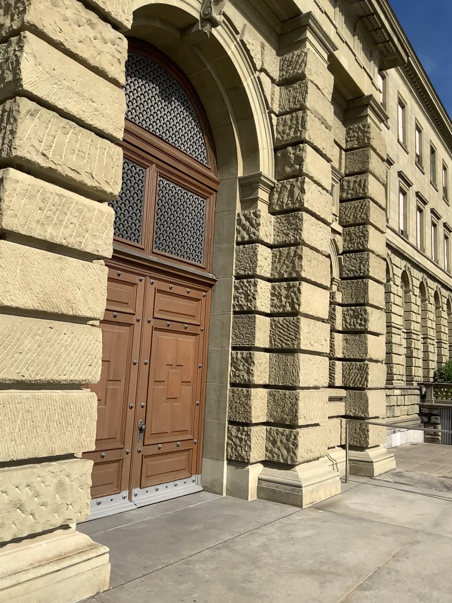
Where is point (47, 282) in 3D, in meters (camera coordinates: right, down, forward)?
(-1.29, -0.09, 3.62)

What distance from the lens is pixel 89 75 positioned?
400 cm

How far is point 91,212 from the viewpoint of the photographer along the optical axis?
3945mm

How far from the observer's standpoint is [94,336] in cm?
397

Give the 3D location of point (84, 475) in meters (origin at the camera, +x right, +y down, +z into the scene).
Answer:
(-1.06, 1.37, 3.79)

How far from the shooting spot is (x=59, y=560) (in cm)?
351

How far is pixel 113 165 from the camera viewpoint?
4.07 meters

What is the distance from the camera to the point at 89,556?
12.0 ft

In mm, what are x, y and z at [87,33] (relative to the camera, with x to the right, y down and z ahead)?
(-1114, -2115, 4051)

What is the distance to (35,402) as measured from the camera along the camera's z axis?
3.51m

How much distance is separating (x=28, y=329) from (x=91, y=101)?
1868 millimetres

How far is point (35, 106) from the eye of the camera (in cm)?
357

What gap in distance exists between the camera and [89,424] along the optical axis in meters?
3.88

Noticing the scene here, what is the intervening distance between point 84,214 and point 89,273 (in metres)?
0.46
